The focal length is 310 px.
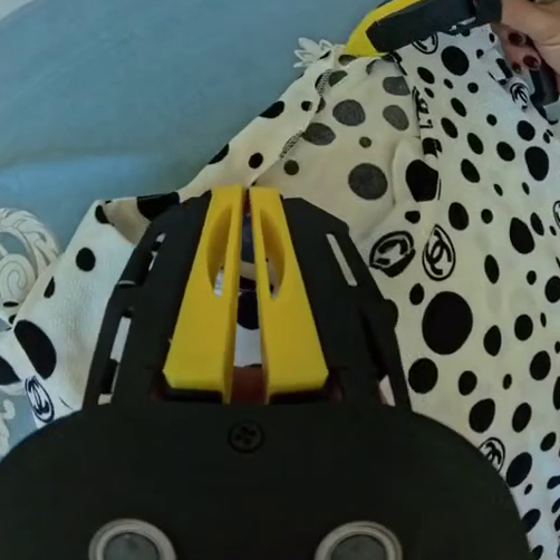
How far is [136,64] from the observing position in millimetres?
200

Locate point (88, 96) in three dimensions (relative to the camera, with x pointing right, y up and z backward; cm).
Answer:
(-15.6, 14.2, -19.2)

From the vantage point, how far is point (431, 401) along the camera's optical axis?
0.615 ft

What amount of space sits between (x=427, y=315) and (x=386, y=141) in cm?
12.4

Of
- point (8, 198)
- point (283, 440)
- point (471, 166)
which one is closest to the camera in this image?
point (283, 440)

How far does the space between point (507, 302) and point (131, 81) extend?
0.339 metres

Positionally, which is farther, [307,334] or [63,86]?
[63,86]

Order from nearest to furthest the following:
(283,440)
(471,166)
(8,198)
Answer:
1. (283,440)
2. (8,198)
3. (471,166)

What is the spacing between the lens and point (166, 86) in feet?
0.657

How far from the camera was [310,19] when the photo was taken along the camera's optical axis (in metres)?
0.226

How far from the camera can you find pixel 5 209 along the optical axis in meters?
0.175

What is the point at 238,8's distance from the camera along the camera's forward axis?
0.719 ft

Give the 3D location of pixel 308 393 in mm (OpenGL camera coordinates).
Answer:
(7, -26, -71)

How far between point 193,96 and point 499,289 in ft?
0.889

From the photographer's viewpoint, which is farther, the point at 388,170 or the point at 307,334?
the point at 388,170

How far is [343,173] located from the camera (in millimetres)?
201

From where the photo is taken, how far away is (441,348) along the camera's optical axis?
19.2 cm

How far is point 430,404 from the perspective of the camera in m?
0.187

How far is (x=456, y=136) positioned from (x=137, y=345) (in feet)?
0.864

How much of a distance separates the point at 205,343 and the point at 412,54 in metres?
0.289

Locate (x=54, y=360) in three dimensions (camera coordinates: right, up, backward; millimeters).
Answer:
(-111, -48, -134)

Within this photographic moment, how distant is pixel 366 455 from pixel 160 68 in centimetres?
27.4

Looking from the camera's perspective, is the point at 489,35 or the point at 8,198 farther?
the point at 489,35
